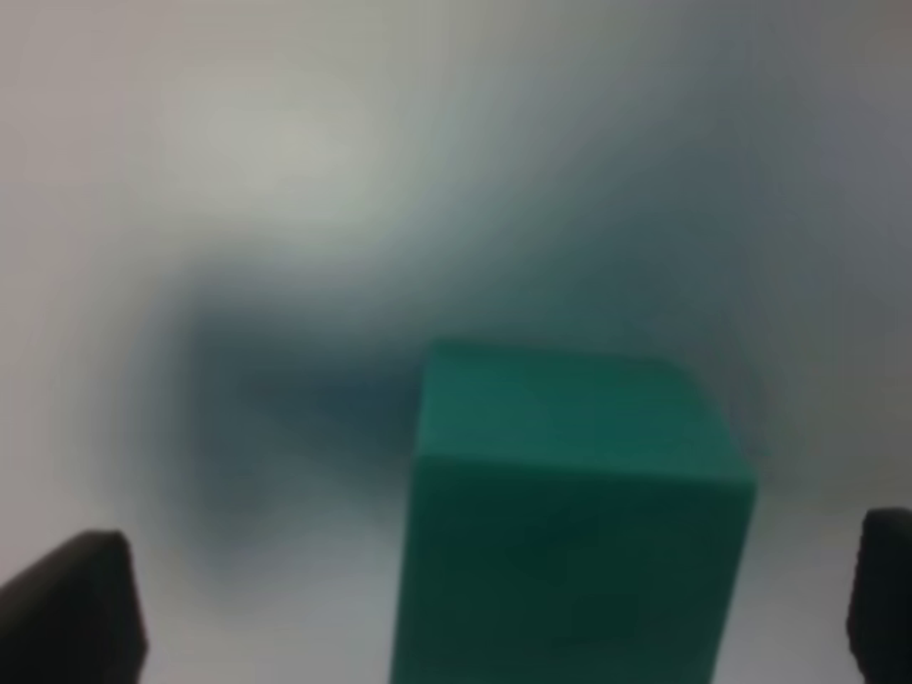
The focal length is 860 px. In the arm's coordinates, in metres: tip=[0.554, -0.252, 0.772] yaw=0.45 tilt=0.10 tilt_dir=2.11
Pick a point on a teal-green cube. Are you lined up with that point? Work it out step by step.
Teal-green cube: at (580, 506)
Where the gripper would land: (486, 567)
Offset right in the picture ≈ 0.011 m
Offset up in the picture ≈ 0.014 m
Picture right, in the arm's axes = (cos(yaw), sin(yaw)) = (cos(0.45), sin(0.45)) = (0.900, 0.435)
Picture up, in the arm's axes = (-sin(yaw), cos(yaw)) = (-0.435, 0.900)
Move = offset right × picture right + offset up × picture up = 0.011 × (0.900, 0.435) + 0.014 × (-0.435, 0.900) = (0.004, 0.017) m
Target = tip + move = (0.554, -0.252) + (0.004, 0.017) = (0.558, -0.235) m
Distance to move = √(0.004² + 0.017²) = 0.017 m
Lined up (within 0.02 m)? 0.017 < 0.02, so yes
